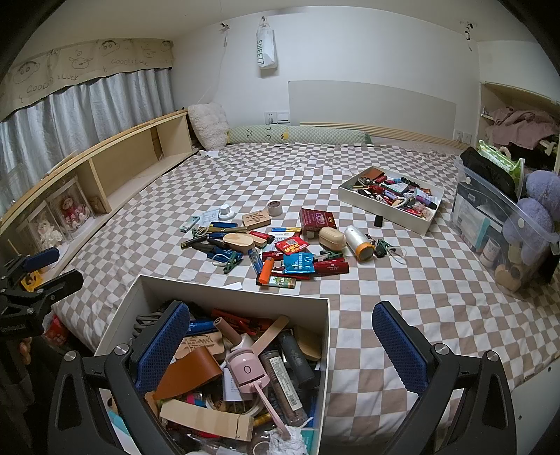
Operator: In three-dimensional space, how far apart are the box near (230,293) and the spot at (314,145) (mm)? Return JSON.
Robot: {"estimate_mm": 1091}
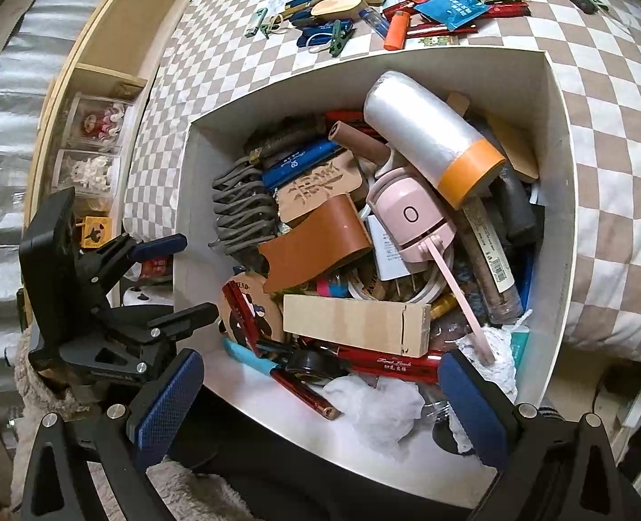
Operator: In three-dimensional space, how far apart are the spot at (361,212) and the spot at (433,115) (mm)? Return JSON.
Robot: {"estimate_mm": 96}
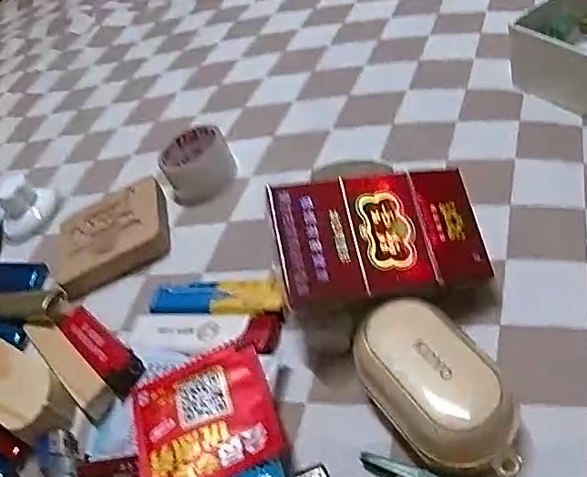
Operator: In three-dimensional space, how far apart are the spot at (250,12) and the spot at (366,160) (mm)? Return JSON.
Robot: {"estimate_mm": 304}
